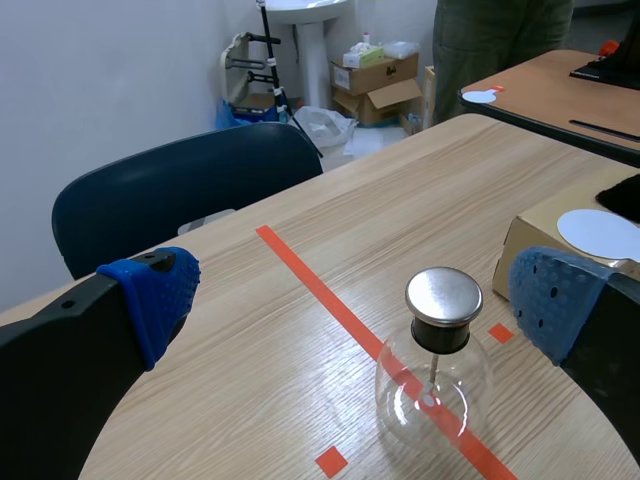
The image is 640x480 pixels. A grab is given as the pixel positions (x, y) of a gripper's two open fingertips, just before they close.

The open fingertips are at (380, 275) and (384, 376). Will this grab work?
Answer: No

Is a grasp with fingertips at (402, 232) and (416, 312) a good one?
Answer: No

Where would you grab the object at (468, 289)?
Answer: [[388, 309], [491, 332]]

